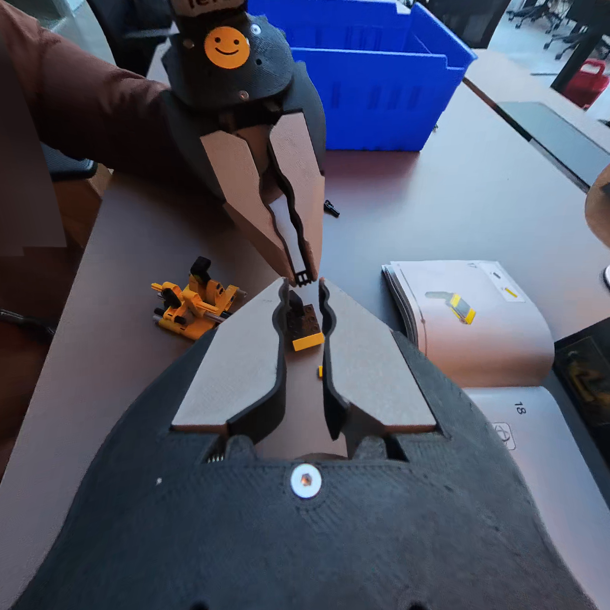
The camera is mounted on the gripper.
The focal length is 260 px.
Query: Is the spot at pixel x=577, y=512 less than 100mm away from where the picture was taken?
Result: nope
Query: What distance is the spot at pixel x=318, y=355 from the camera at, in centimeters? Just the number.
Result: 19.9
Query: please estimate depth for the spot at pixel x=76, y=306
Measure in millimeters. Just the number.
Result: 208
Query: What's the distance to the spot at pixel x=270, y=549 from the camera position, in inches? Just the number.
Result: 1.6
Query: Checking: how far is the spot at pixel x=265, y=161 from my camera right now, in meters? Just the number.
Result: 0.188
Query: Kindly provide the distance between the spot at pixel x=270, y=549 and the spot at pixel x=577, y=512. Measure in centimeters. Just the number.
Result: 22.0
